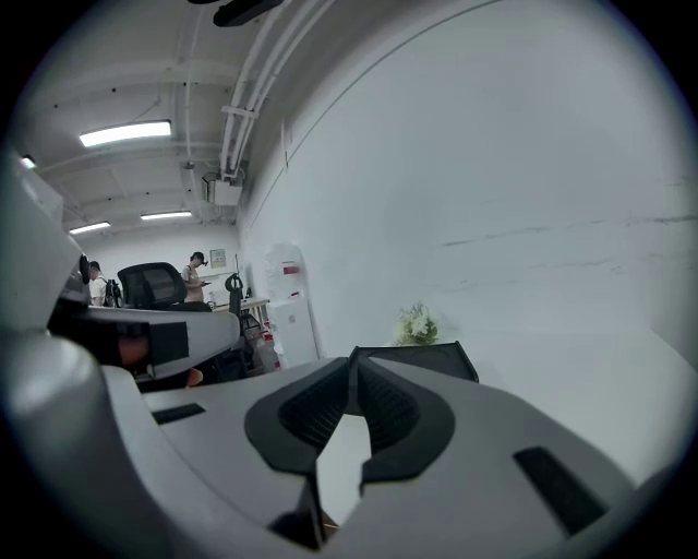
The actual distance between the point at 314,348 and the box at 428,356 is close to 1235 millimeters.
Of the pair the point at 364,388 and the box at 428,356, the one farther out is the box at 428,356.
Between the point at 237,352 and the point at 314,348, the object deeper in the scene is the point at 314,348.
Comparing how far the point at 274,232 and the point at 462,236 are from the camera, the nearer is the point at 462,236.
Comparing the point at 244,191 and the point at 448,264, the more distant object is the point at 244,191.
